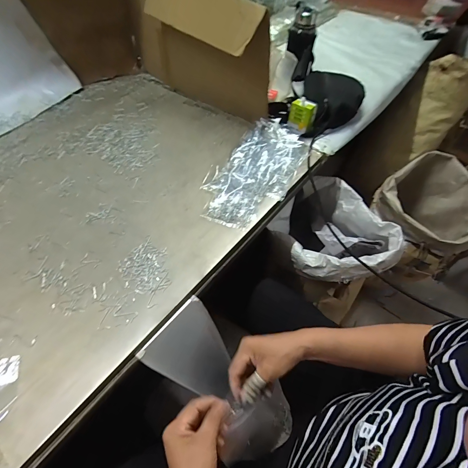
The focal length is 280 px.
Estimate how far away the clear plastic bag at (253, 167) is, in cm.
59.7
